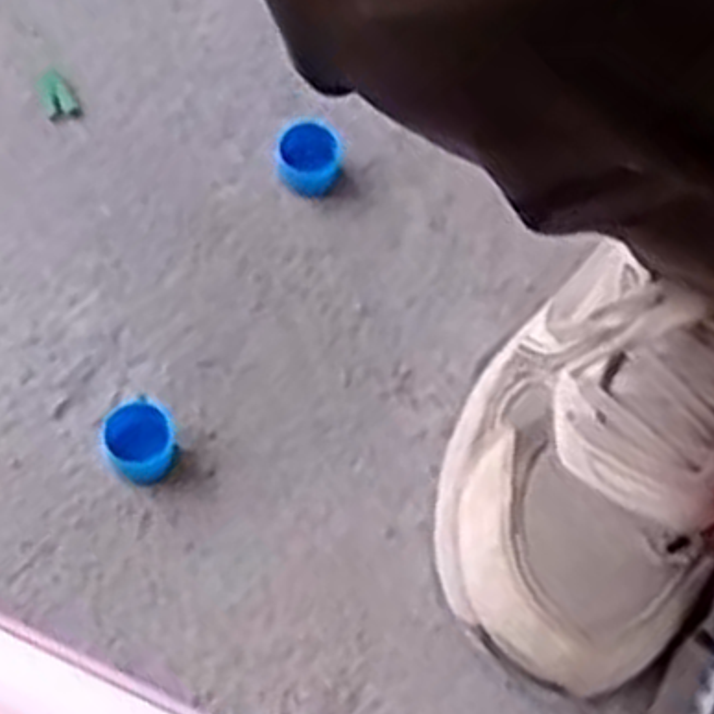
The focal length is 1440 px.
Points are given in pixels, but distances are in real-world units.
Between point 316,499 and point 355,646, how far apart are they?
2.48 inches

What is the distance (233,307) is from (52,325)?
78 millimetres

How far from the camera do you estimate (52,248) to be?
62.9 cm

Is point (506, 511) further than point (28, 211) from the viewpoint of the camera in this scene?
No

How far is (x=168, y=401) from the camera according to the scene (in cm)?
59.6

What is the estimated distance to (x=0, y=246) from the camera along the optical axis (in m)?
0.63

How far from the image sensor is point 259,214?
25.56 inches

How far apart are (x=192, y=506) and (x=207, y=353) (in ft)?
0.23

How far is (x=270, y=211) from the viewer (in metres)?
0.65

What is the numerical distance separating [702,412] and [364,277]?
17.4 cm

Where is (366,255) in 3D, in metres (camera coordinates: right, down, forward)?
(0.004, -0.045, 0.645)

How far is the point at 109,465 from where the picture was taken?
0.58 m

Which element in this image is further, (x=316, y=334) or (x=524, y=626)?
(x=316, y=334)

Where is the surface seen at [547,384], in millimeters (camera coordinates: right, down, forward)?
(73, 11, 557)

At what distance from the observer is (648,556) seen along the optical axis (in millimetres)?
521

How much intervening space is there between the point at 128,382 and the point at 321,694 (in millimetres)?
154

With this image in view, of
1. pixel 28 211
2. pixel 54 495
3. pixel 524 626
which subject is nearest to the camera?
pixel 524 626

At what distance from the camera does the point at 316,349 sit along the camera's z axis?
620 mm

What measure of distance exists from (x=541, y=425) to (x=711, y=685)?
0.12 metres

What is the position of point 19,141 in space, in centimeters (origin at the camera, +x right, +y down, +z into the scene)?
(-15.6, -10.0, 65.6)

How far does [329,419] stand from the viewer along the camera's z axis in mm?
604

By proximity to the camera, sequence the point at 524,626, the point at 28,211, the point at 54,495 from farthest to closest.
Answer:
the point at 28,211
the point at 54,495
the point at 524,626

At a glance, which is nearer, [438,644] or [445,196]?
[438,644]
